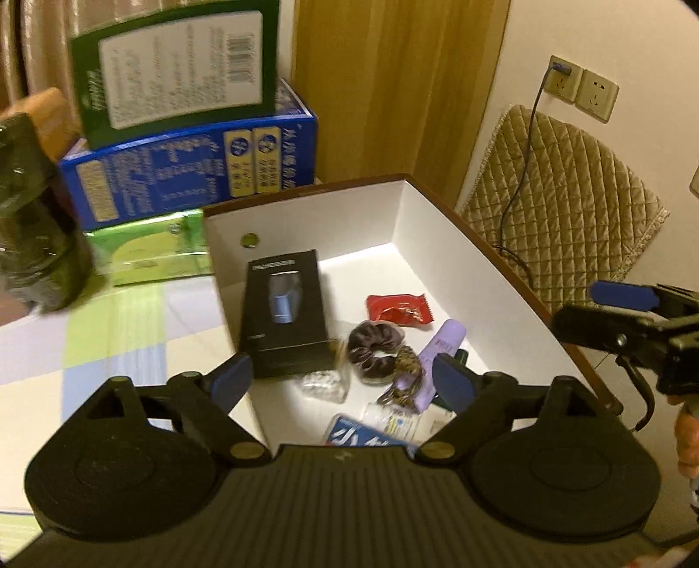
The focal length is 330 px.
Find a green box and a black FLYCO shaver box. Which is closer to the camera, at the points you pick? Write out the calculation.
Green box: at (202, 64), depth ≈ 22.2 cm
Black FLYCO shaver box: at (285, 338), depth ≈ 27.5 cm
Depths: 22.2 < 27.5
Closer to the camera: green box
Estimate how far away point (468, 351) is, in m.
0.332
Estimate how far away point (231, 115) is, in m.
0.272
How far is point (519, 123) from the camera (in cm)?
57.1
